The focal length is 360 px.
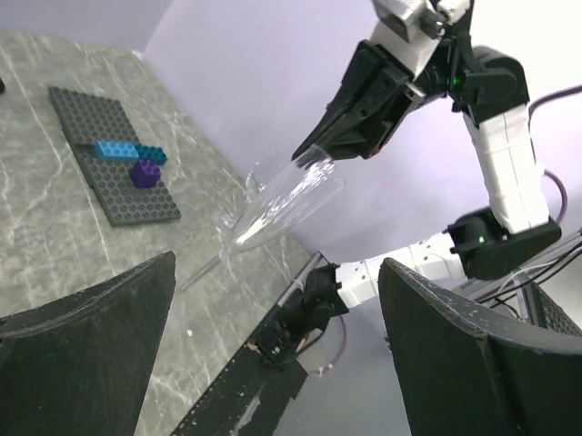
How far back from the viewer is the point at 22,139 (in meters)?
0.526

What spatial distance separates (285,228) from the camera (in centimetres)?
34.2

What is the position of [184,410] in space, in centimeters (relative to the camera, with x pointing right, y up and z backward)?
(-13.5, -24.3, -45.0)

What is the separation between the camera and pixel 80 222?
511 mm

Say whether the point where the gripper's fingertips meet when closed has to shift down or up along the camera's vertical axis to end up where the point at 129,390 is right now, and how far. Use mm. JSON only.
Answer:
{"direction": "down", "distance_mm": 35}

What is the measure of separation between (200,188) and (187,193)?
45 mm

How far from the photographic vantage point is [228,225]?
746 mm

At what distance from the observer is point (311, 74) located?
0.807 meters

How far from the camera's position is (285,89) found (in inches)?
32.97

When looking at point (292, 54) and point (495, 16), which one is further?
point (292, 54)

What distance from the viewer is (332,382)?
66.7 centimetres

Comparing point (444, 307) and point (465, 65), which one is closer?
point (444, 307)

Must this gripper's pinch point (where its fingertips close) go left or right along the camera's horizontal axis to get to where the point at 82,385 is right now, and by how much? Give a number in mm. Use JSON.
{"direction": "left", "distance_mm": 44}

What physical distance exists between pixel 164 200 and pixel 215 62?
0.438 m

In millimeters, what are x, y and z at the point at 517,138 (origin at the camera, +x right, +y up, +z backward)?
(268, 96, -413)

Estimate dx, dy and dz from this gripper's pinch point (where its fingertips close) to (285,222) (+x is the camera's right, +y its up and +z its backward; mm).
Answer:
(1, 16, -187)

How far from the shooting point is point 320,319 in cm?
60.0

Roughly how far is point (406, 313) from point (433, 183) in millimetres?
737

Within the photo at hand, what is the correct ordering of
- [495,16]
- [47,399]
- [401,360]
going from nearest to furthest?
[47,399], [401,360], [495,16]

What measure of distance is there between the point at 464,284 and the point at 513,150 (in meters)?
0.498

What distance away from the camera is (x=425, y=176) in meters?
0.786

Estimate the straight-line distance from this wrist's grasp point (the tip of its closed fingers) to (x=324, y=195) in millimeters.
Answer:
199

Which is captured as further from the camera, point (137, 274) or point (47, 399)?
point (137, 274)

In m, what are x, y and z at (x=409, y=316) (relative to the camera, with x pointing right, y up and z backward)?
(0.037, -0.029, -0.108)

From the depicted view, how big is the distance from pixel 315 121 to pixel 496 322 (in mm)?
799

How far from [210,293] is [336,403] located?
0.995ft

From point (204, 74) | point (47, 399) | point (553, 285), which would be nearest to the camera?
point (47, 399)
